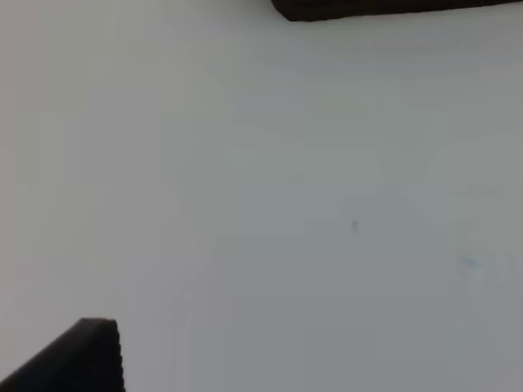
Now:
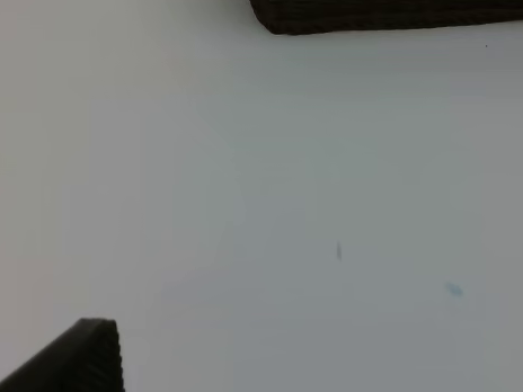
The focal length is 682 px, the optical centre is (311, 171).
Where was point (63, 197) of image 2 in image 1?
[98, 182]
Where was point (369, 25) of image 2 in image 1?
[383, 10]
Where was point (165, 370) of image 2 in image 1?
[198, 340]
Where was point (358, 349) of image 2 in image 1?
[380, 318]
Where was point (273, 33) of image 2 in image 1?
[289, 20]
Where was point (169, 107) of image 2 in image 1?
[194, 95]
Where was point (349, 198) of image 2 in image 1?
[368, 177]
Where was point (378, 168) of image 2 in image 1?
[394, 147]
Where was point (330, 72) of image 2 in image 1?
[347, 57]
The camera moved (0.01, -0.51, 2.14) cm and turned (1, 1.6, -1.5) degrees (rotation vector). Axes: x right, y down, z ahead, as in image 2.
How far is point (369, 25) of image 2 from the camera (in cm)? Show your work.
Match in image 1: (383, 10)
Lens distortion: small
With the camera's turn undone = (383, 10) rotated by (-1, -1.6, 1.5) degrees = (368, 25)
Parallax in x = 368 - 369 = -1 px, too small to triangulate
Estimated depth ≈ 53.1 cm
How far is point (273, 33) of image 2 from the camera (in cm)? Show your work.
Match in image 1: (289, 20)
Lens distortion: small
With the camera's turn undone = (289, 20) rotated by (-1, -1.6, 1.5) degrees = (274, 31)
Parallax in y = 31 - 33 = -2 px, too small to triangulate
Estimated depth ≈ 52.9 cm
